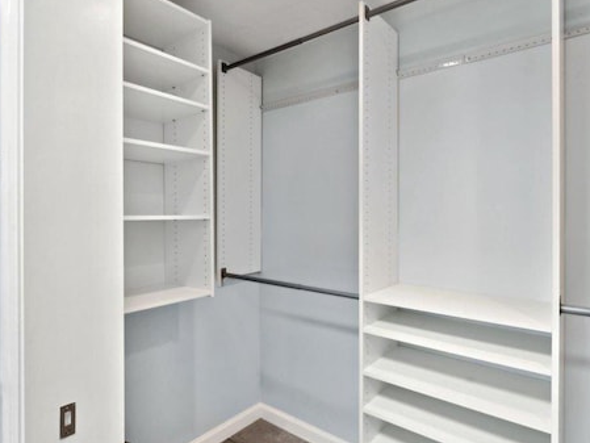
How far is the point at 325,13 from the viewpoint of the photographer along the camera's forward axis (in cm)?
190

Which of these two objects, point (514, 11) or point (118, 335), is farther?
point (514, 11)

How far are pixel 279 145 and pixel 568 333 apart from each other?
1.75 metres

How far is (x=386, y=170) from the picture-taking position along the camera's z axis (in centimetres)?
182

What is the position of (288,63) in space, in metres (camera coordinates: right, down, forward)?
(-0.05, -1.01, 2.34)

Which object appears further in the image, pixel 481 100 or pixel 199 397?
pixel 199 397

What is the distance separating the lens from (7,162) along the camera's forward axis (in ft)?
2.74

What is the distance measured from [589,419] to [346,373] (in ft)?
3.56

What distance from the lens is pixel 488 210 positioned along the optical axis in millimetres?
1675

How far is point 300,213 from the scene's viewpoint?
90.7 inches

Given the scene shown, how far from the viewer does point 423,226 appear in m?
1.84

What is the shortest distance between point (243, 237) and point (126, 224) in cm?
76

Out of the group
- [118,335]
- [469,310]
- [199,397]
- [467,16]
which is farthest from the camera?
[199,397]

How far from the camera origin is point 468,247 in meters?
1.72

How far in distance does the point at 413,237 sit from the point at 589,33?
1.04 meters

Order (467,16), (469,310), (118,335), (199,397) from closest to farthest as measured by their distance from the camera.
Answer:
(118,335) < (469,310) < (467,16) < (199,397)

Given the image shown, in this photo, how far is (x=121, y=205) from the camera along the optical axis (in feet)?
3.43

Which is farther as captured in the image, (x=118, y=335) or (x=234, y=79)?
(x=234, y=79)

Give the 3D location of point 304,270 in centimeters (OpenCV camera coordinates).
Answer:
(5, 30, 230)

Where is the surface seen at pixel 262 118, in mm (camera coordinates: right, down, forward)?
(-227, -691, 2458)

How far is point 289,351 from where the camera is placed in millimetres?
2399

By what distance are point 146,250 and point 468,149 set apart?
1.65 meters

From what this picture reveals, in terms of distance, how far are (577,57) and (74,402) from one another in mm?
2070
